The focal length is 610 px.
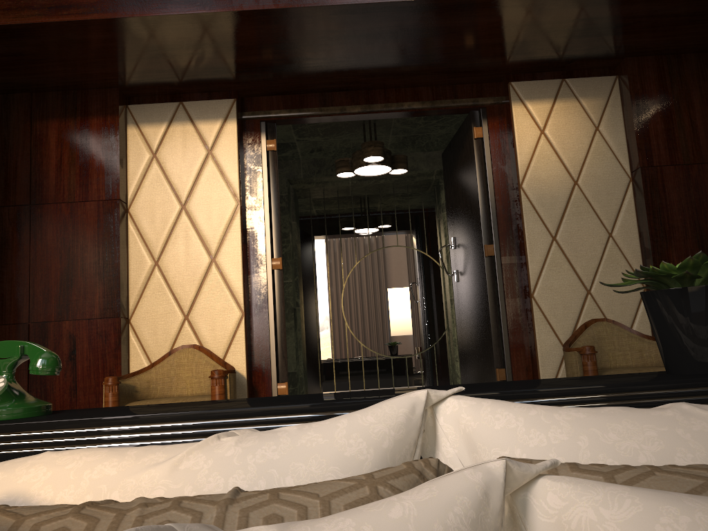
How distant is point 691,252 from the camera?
10.2 feet

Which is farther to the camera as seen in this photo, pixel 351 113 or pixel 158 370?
pixel 351 113

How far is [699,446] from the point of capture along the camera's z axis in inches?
25.5

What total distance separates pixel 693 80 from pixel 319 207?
2.91 m

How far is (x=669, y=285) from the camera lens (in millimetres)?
1069

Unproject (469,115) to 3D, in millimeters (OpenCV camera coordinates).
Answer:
(665, -864, 3541)

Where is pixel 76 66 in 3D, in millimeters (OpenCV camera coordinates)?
(-1356, -974, 2994)

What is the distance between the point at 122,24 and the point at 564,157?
89.5 inches

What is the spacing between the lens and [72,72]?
3.05 m

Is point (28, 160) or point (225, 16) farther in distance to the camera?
point (28, 160)

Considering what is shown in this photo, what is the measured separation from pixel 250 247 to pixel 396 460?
8.98 ft

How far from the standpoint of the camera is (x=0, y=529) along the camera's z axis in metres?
0.48

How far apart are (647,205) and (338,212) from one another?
8.64 ft

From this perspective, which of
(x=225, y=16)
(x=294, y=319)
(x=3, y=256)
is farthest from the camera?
(x=294, y=319)

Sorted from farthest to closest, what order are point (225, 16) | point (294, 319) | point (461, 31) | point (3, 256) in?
1. point (294, 319)
2. point (3, 256)
3. point (461, 31)
4. point (225, 16)

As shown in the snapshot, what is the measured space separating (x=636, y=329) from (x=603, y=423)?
2.73 metres

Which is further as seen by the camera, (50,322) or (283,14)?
(50,322)

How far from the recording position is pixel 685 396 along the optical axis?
929mm

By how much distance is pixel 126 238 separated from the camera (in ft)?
10.6

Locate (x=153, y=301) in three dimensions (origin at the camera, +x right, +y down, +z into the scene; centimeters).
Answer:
(-104, 18, 318)

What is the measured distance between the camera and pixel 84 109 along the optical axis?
3.23 meters

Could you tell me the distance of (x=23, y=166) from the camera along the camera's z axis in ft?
10.4

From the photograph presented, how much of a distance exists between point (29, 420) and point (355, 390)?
4.15 metres
